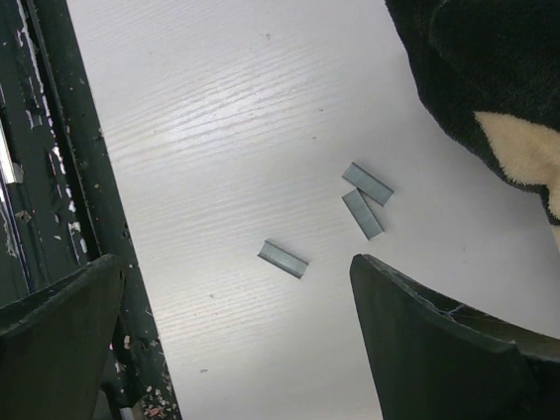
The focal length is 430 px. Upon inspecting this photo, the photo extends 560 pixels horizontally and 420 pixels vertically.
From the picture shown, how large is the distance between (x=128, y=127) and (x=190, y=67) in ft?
0.227

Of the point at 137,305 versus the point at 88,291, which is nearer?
the point at 88,291

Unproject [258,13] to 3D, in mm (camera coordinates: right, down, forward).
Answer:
(-17, -148, 323)

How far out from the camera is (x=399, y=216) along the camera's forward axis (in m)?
0.312

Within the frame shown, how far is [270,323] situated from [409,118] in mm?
180

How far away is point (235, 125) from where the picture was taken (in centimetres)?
32.6

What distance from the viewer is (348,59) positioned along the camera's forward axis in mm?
316

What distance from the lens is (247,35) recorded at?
0.325 m

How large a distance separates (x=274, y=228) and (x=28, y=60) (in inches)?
10.02

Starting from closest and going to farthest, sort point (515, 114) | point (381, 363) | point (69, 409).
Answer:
1. point (69, 409)
2. point (381, 363)
3. point (515, 114)

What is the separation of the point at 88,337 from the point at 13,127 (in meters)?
0.315

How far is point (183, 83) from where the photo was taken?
331 millimetres

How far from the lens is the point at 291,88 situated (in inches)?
12.62

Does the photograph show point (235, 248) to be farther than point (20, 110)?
No

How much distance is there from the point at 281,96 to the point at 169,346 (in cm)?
21.3

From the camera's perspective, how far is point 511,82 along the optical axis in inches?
7.50

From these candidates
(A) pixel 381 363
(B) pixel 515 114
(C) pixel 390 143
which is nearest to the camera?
(A) pixel 381 363

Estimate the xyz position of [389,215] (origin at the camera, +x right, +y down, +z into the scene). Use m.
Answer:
(0.076, 0.004, 0.312)

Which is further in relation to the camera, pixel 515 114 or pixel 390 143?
pixel 390 143

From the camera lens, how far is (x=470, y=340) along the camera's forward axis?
78 mm

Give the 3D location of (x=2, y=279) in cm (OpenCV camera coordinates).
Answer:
(-24.0, 6.0, 34.7)

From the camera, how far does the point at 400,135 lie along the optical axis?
0.311 metres

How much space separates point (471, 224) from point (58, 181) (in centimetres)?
31.9
